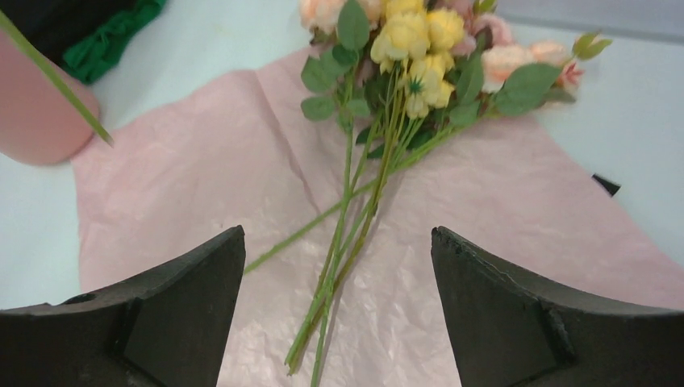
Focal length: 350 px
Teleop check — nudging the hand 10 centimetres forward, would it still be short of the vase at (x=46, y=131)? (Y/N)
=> Y
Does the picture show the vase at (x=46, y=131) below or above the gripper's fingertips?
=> above
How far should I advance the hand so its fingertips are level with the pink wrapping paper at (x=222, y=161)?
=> approximately 0.212 metres
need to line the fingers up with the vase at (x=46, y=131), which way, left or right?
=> left
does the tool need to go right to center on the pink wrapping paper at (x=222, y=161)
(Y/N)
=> N
